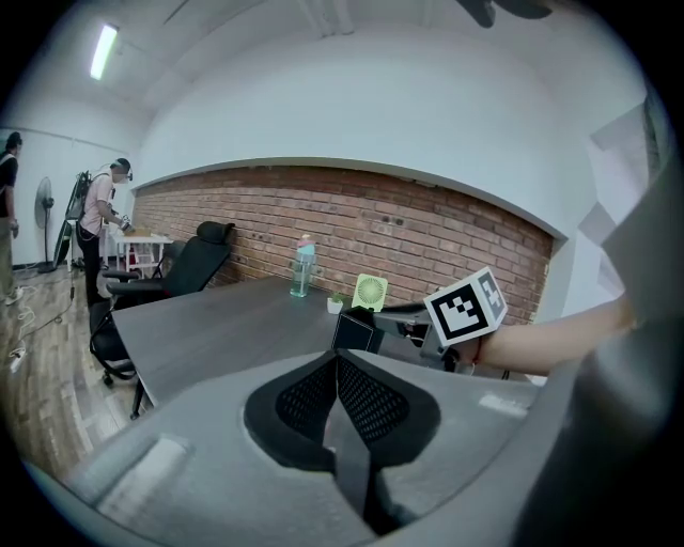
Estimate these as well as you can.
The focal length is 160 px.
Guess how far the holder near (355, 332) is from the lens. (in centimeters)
32.8 centimeters.
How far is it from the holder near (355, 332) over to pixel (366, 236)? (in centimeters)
61.5 centimeters.
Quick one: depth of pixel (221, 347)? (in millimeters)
285 millimeters.
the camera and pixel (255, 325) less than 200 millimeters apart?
No.
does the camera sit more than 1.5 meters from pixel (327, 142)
No.
